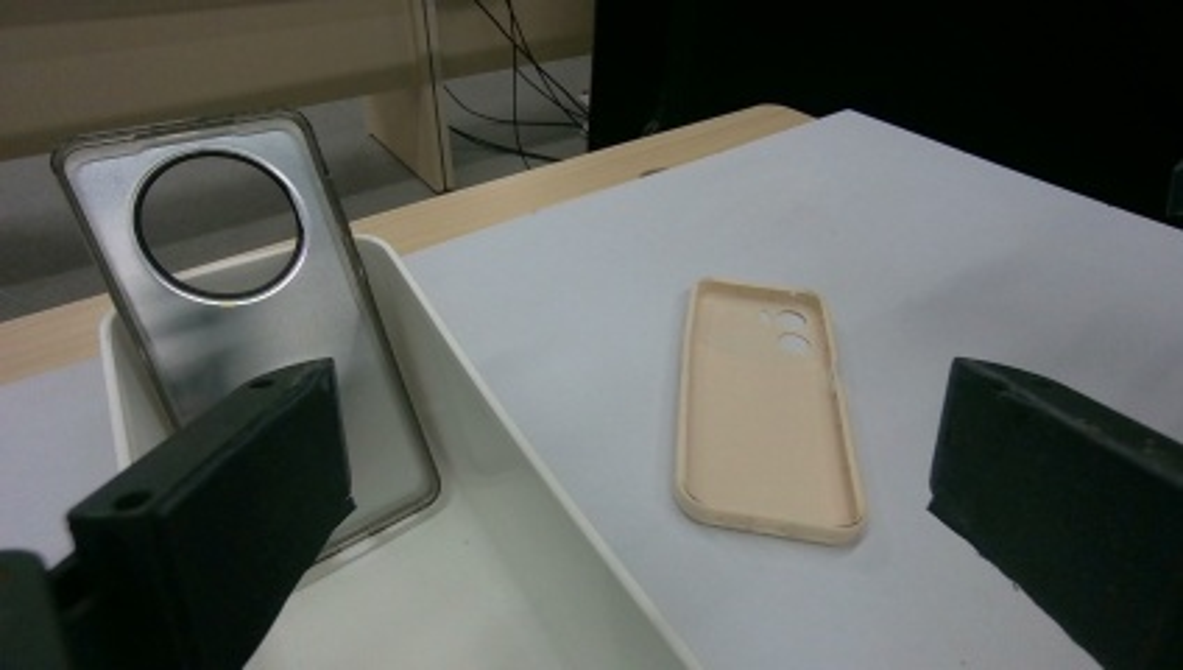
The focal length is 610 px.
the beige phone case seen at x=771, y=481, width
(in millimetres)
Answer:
82 millimetres.
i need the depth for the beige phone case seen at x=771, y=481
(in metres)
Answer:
0.276 metres.
